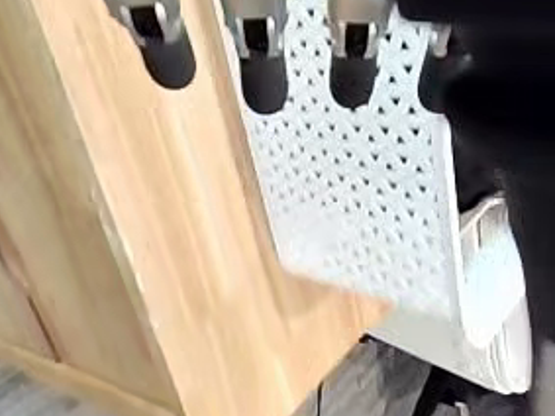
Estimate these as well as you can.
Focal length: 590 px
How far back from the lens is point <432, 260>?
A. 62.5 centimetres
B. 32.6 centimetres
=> B
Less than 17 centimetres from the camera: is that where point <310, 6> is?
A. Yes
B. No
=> B
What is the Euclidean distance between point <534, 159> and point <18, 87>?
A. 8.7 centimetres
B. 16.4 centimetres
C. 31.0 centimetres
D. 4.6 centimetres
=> C
